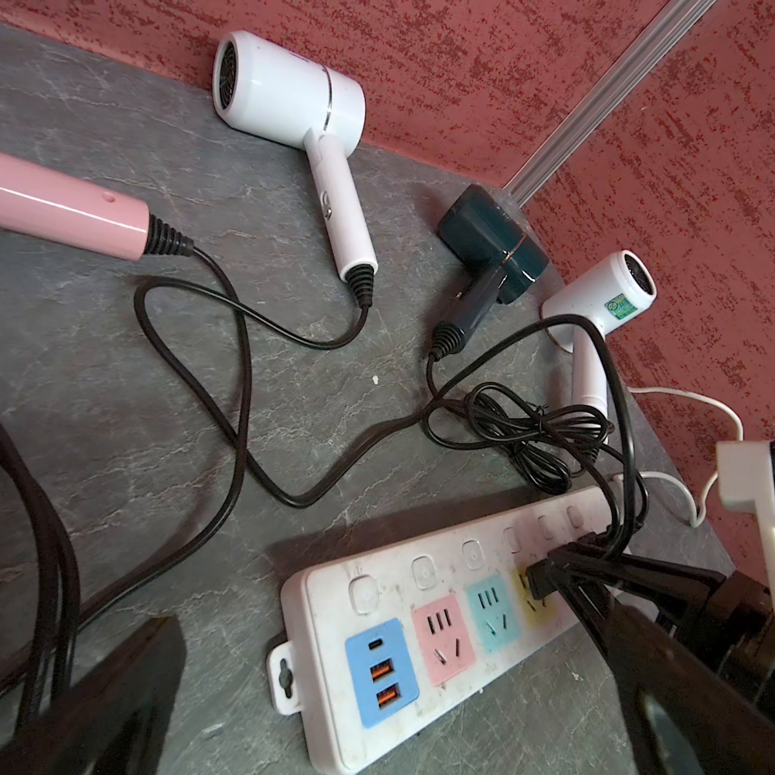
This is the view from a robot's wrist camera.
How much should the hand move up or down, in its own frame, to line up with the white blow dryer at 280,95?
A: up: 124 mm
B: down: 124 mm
A: up: 124 mm
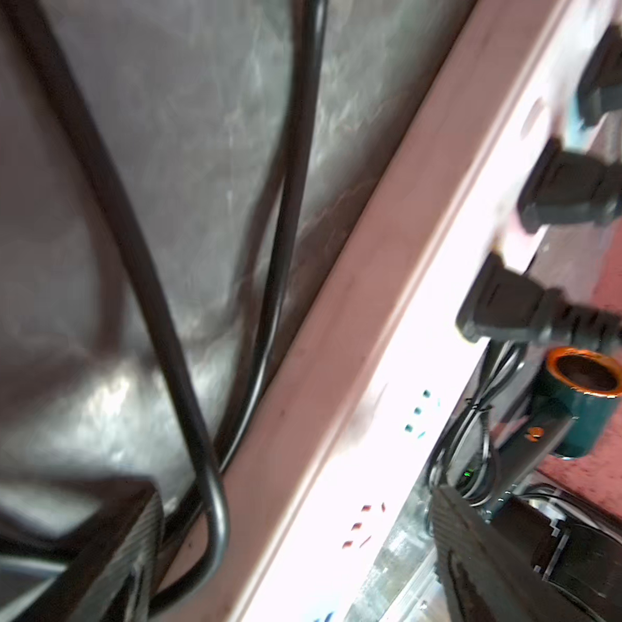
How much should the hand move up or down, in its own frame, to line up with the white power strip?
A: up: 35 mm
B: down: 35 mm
A: up: 35 mm
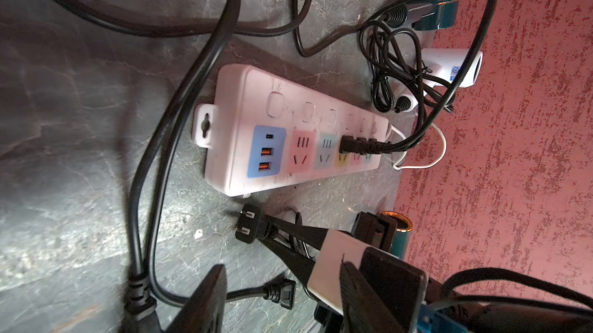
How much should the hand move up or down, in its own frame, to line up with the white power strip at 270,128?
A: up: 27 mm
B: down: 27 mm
A: up: 27 mm
